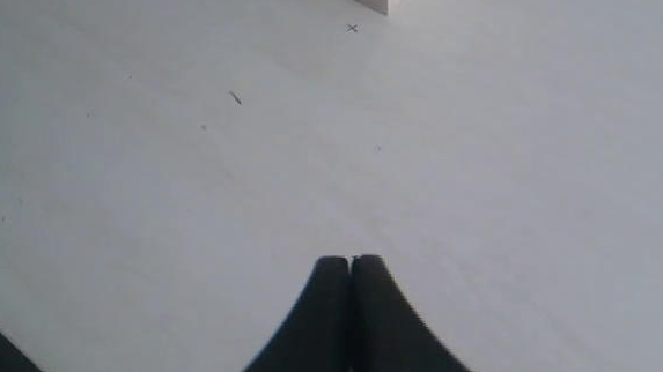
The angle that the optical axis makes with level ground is 70 degrees.
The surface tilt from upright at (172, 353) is 90 degrees.
